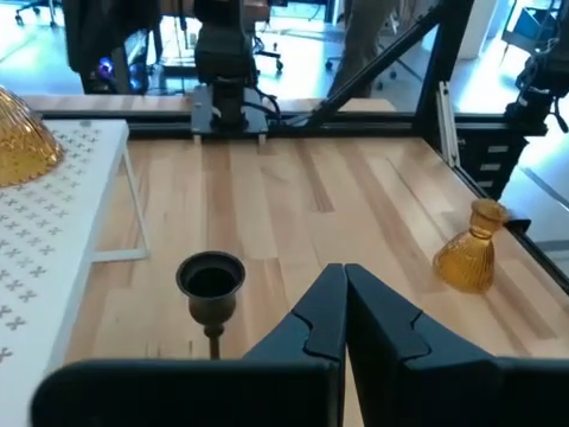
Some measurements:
Camera distance of the point at (138, 65) (metres)? Digits only. 2.455
Check which of the point at (8, 196) and the point at (481, 154) is farther from the camera. point at (481, 154)
What margin of depth does the point at (319, 87) have over the point at (420, 250) (metres)? Digits only. 2.770
The point at (373, 133) is how far from the camera (metres)? Digits only. 0.729
Can you tell how far the point at (170, 172) is from the camera (metres)? Digits only. 0.587
In the actual world, the point at (420, 250) is how far from the point at (170, 172) (metres)? Digits only. 0.376
Length of the straight line joining the point at (373, 133) and the point at (481, 154) (metres)? Digits only. 0.252
